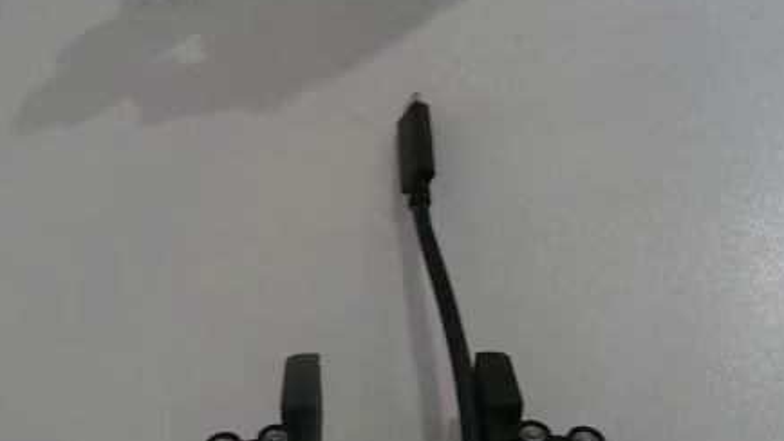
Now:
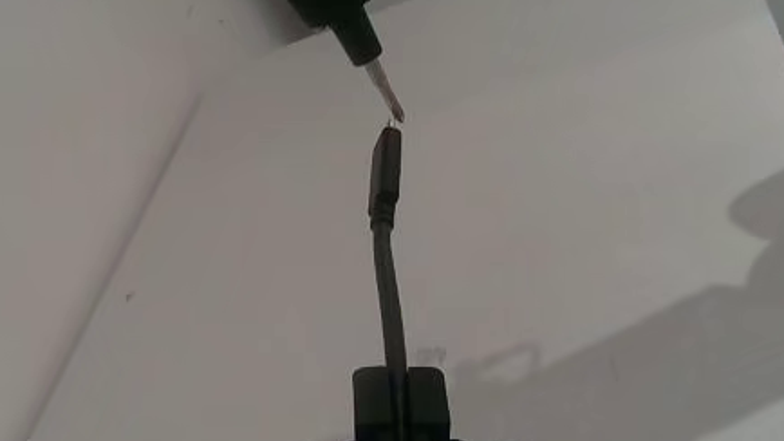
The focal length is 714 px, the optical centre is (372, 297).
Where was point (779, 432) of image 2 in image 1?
[620, 70]
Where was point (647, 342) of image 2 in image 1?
out of view
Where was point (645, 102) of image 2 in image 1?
out of view
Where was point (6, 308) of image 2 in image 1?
out of view
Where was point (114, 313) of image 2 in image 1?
out of view
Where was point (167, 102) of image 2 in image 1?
out of view
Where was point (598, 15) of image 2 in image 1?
out of view
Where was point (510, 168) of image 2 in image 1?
out of view
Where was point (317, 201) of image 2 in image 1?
out of view
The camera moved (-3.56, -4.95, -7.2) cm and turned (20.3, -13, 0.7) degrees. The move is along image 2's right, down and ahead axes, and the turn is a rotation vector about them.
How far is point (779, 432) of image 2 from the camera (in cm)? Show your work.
Same point in image 1: (620, 70)
Lens distortion: small
Corrected for the turn = (620, 70) rotated by (-20.3, 13, -0.7) degrees = (802, 317)
Shift in y = 317 − 432 = -115 px
Pixels from centre = 317 − 297 = 20 px
Depth = (focal length × move down − pixels from centre × move ahead) ÷ shift = (714 × (-4.95) − 20 × (-7.2)) ÷ (-115) = (-3534.3 − (-144)) ÷ (-115) = -3390.3 ÷ (-115) = 29.5 cm
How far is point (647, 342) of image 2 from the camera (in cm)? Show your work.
Same point in image 1: out of view, so can't triangulate
Depth by eye ≈ 34.2 cm
